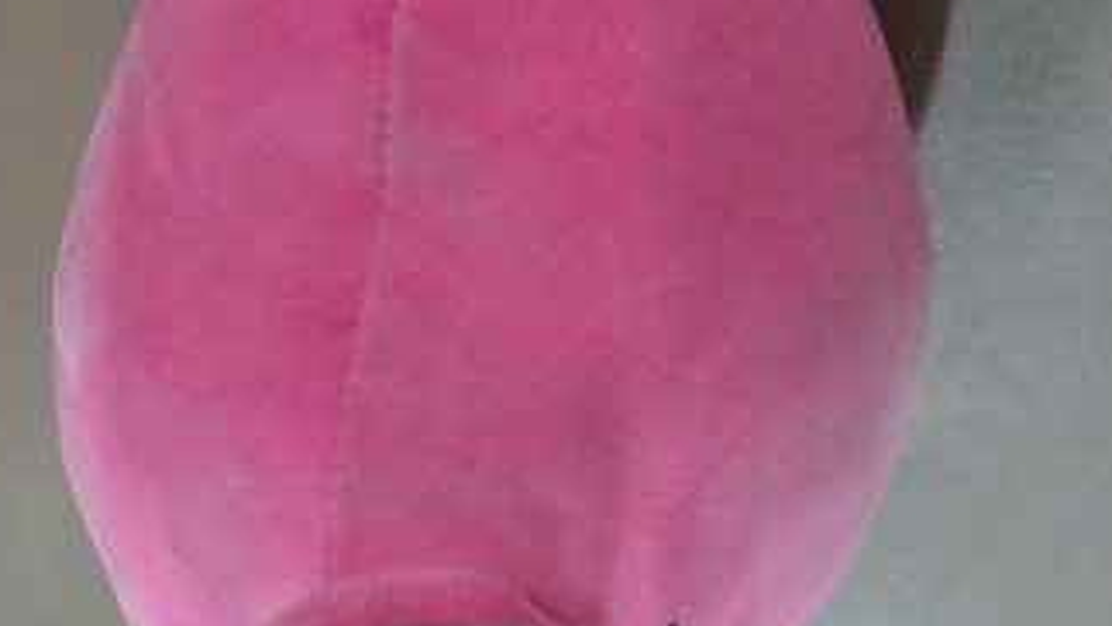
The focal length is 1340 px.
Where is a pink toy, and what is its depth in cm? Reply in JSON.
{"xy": [497, 256], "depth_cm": 15.9}
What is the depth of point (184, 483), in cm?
17.7
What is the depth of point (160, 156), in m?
0.182
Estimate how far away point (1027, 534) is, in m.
0.318
